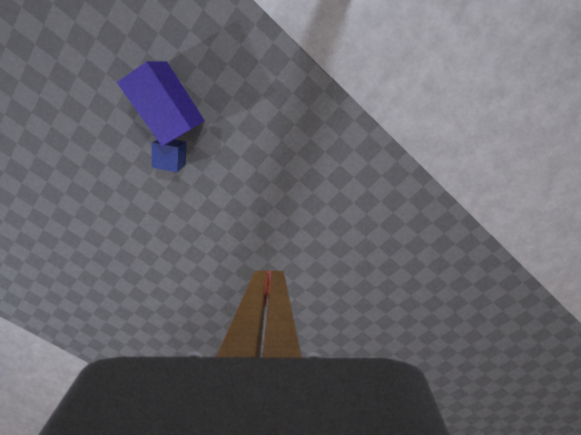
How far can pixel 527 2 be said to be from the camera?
1.07m

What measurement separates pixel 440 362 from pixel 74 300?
27.63 inches

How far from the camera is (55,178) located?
1.605 feet

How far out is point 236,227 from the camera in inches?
20.24

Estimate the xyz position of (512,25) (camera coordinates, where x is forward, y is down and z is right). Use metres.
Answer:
(1.103, -0.656, 0.759)

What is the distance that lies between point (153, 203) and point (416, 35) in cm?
109.2

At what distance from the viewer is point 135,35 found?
1.317 feet

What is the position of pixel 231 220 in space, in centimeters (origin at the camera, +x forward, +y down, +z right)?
(50.9, 0.5, -9.4)

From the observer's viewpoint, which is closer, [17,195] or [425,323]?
[17,195]

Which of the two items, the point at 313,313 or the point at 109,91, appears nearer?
the point at 109,91

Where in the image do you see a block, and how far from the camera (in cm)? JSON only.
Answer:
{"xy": [169, 155], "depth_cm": 43.1}

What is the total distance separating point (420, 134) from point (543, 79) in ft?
1.48

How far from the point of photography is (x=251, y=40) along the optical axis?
39.9 centimetres

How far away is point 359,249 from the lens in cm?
52.4

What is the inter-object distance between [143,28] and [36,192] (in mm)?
307

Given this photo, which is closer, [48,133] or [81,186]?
[48,133]

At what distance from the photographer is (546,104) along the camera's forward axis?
120.7 centimetres

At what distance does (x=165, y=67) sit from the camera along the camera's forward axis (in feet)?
1.31
